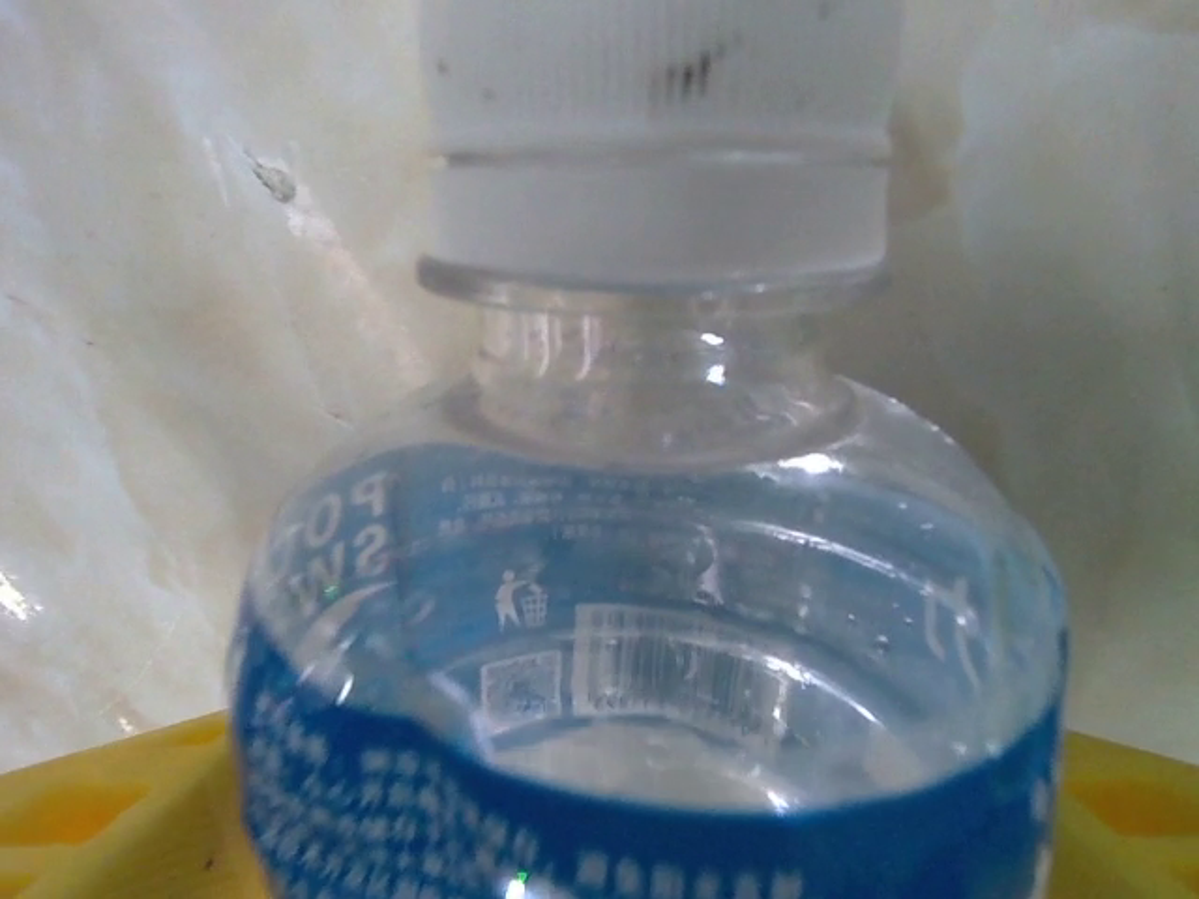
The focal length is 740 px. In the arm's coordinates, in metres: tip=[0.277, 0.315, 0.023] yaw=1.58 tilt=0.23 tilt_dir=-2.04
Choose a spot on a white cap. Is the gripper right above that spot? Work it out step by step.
White cap: at (643, 145)
Spot straight below the gripper: (623, 671)
Gap right in the image ≈ 0.004 m
Gap up in the image ≈ 0.070 m
Image right, in the arm's axes = (cos(yaw), sin(yaw)) = (cos(1.58), sin(1.58)) = (-0.009, 1.000)
Image up, in the arm's axes = (-sin(yaw), cos(yaw)) = (-1.000, -0.009)
Move = gap right × image right + gap up × image up = 0.004 × (-0.009, 1.000) + 0.070 × (-1.000, -0.009) = (-0.070, 0.003) m
Target = tip + move = (0.277, 0.315) + (-0.070, 0.003) = (0.207, 0.318) m
Distance to move = √((-0.070)² + 0.003²) = 0.070 m
Lined up (within 0.02 m)? 0.070 ≥ 0.02, so no
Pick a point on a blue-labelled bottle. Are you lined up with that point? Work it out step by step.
Blue-labelled bottle: at (651, 617)
Spot straight below the gripper: (623, 671)
Gap right in the image ≈ 0.007 m
Gap up in the image ≈ 0.025 m
Image right, in the arm's axes = (cos(yaw), sin(yaw)) = (cos(1.58), sin(1.58)) = (-0.009, 1.000)
Image up, in the arm's axes = (-sin(yaw), cos(yaw)) = (-1.000, -0.009)
Move = gap right × image right + gap up × image up = 0.007 × (-0.009, 1.000) + 0.025 × (-1.000, -0.009) = (-0.025, 0.007) m
Target = tip + move = (0.277, 0.315) + (-0.025, 0.007) = (0.252, 0.322) m
Distance to move = √((-0.025)² + 0.007²) = 0.026 m
Lined up (within 0.02 m)? 0.026 ≥ 0.02, so no
